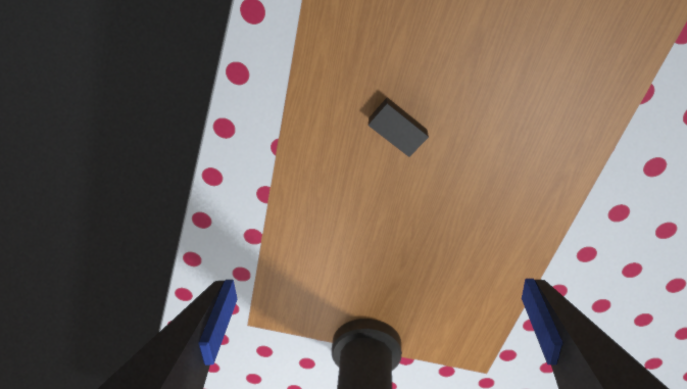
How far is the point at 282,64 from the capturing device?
1.378 feet

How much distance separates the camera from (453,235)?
1.649 ft

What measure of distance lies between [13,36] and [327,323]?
127.1 cm

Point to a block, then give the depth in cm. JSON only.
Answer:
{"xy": [398, 127], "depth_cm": 42.1}

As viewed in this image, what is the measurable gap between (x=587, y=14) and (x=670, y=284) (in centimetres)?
33.9

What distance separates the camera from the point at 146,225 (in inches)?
62.15

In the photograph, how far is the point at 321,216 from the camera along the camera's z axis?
50.4 centimetres

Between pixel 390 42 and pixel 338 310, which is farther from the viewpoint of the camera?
pixel 338 310

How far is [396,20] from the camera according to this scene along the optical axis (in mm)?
391

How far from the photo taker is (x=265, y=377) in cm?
65.0

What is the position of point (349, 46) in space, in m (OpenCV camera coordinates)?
(0.006, -0.134, 0.406)

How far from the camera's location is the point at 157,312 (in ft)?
5.878

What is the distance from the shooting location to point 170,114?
1361 millimetres

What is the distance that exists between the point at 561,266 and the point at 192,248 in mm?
427

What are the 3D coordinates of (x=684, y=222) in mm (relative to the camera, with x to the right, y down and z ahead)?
(365, 29, 471)

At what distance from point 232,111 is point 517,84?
0.895ft
